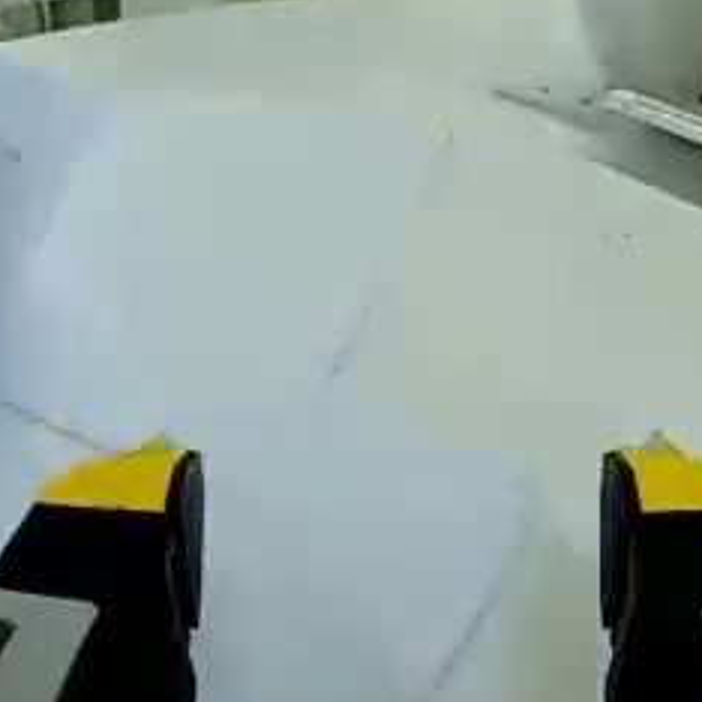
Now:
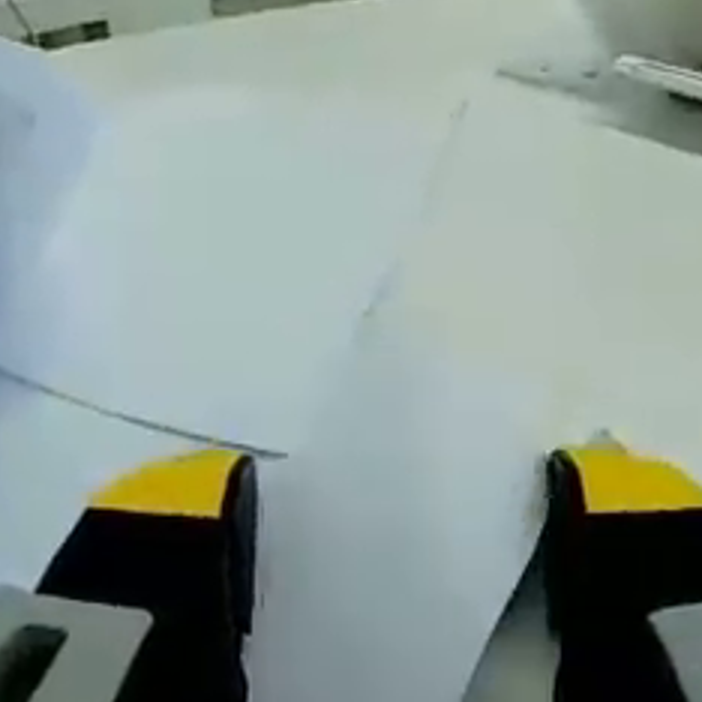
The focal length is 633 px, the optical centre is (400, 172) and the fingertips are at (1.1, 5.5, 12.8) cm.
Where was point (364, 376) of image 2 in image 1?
[337, 406]
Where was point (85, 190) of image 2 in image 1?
[78, 195]
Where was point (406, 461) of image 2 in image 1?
[366, 498]
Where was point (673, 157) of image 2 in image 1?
[659, 199]
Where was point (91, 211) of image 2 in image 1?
[85, 222]
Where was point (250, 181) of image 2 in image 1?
[240, 200]
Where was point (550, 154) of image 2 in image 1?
[537, 187]
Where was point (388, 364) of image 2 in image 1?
[360, 396]
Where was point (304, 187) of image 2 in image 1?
[291, 210]
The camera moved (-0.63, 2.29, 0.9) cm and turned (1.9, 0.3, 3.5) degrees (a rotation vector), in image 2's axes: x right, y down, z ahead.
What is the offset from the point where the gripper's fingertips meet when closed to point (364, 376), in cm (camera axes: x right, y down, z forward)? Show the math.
In image 1: (337, 406)
Lens distortion: too large to triangulate
Depth by eye ≈ 15.4 cm
Right of the camera ≈ -0.9 cm
Down from the camera ≈ 5.2 cm
Offset = (right, down, depth) − fingertips = (-0.9, 5.2, 15.4) − (1.1, 5.5, 12.8) = (-2.0, -0.3, 2.6) cm
Would closing now pinch that exact spot? no
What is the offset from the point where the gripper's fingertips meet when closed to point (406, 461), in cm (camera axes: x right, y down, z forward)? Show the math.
In image 1: (366, 498)
Lens distortion: too large to triangulate
Depth by eye ≈ 12.6 cm
Right of the camera ≈ 0.1 cm
Down from the camera ≈ 6.2 cm
Offset = (right, down, depth) − fingertips = (0.1, 6.2, 12.6) − (1.1, 5.5, 12.8) = (-1.0, 0.7, -0.2) cm
Would closing now pinch that exact spot? yes
